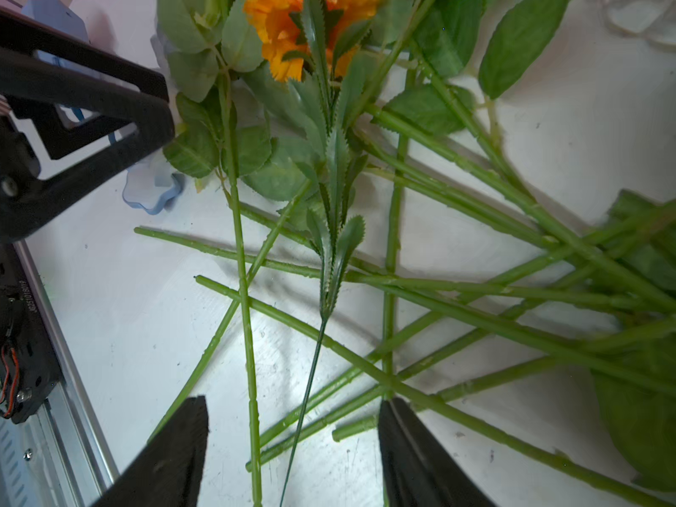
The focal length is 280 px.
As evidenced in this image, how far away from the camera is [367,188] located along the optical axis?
7.40 inches

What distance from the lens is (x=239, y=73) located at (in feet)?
0.620

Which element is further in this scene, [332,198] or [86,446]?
[86,446]

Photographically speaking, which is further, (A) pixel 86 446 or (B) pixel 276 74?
(A) pixel 86 446

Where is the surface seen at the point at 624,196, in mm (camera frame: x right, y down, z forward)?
(128, -24, 149)

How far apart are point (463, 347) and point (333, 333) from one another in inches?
2.82

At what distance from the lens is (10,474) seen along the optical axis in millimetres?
233

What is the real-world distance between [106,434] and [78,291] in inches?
5.02

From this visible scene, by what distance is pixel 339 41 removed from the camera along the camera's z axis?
160 mm

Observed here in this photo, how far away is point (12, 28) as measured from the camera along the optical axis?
0.371 ft

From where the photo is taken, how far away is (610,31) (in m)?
0.169

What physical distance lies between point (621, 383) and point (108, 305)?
0.334 meters

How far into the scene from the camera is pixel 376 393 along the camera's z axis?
0.168 meters

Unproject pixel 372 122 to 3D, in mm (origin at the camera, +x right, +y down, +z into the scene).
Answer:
(21, -78, 187)

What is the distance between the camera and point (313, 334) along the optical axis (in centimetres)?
18.0

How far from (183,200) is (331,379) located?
6.99 inches

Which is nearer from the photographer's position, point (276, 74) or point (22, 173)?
point (22, 173)

